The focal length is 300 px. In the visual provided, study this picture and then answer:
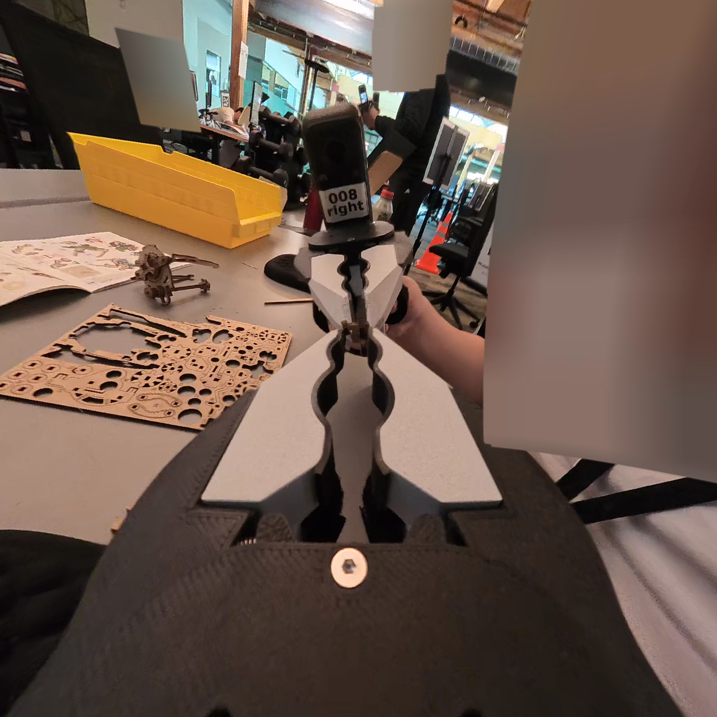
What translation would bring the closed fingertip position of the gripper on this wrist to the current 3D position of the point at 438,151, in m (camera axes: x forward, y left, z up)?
(1.534, -0.448, 1.147)

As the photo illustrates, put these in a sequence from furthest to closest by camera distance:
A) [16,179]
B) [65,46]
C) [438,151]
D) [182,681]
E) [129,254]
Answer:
[438,151] > [65,46] > [16,179] > [129,254] > [182,681]

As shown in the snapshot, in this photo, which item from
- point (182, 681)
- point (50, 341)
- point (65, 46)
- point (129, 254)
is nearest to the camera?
point (182, 681)

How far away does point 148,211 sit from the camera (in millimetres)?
533

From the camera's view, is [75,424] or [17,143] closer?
[75,424]

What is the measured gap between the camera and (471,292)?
329.7 cm

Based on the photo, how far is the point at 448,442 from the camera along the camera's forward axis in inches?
3.04

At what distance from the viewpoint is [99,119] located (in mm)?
871

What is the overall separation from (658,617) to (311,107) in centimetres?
636.1

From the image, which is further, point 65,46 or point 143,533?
point 65,46

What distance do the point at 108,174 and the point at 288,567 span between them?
2.303ft

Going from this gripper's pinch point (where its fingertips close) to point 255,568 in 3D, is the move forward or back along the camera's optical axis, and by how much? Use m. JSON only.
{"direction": "back", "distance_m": 0.103}

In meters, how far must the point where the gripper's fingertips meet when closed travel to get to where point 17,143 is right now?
2.776

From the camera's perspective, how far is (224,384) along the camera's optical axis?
0.265m

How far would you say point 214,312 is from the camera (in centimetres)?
36.3

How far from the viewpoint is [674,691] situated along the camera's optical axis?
17.0 cm

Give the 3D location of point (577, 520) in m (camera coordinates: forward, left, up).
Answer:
(0.060, -0.044, -0.033)

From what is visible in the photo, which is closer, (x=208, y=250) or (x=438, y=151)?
(x=208, y=250)

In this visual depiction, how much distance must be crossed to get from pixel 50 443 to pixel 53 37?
117.9 cm

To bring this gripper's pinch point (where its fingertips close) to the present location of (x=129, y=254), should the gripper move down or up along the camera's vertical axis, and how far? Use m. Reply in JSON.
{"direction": "up", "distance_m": 0.130}

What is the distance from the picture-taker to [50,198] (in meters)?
0.503

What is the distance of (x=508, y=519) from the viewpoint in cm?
6.1

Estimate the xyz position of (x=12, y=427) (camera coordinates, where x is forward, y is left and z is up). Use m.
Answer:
(0.187, 0.215, -0.043)

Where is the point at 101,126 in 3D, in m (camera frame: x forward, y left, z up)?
(0.874, 0.748, 0.673)

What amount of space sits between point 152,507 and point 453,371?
0.345m

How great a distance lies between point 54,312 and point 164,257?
109 mm

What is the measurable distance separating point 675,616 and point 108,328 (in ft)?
1.550
